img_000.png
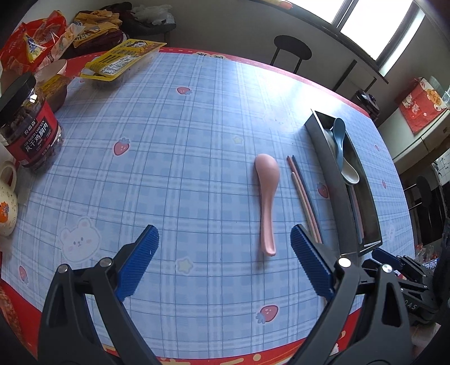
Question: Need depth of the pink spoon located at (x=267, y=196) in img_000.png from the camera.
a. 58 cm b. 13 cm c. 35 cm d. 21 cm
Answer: d.

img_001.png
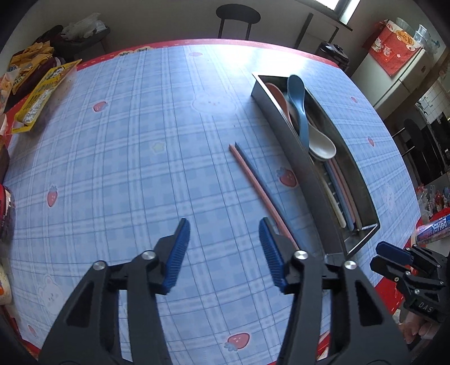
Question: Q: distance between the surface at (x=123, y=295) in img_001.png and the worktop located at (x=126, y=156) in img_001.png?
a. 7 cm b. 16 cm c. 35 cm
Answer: b.

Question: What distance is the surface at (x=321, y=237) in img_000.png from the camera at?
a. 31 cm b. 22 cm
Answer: b.

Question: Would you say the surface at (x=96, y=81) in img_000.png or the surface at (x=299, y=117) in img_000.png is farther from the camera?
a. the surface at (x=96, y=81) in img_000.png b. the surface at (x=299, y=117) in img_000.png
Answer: b.

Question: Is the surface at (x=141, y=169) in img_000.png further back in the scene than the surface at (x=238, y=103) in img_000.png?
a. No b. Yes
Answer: a.

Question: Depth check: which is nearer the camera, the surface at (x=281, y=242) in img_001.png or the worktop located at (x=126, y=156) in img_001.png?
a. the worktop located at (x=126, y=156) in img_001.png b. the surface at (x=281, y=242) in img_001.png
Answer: b.

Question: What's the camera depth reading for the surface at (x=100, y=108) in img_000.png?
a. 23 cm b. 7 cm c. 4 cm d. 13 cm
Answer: a.

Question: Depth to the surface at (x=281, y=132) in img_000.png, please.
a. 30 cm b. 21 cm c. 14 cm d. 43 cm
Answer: a.

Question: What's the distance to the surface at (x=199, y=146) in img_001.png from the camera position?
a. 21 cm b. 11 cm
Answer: a.

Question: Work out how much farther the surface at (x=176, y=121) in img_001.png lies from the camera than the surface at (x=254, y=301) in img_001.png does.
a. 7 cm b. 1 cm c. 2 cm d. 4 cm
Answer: a.

